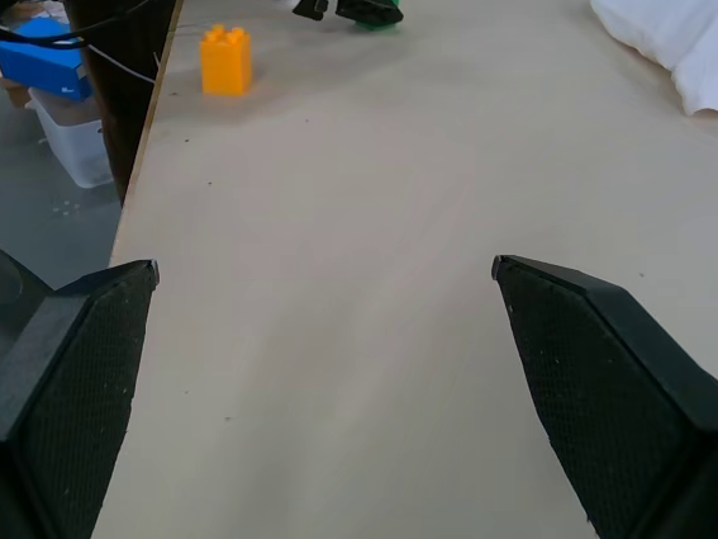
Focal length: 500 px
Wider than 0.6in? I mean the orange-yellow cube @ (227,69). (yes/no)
Yes.

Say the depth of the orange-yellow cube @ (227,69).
~36.4cm.

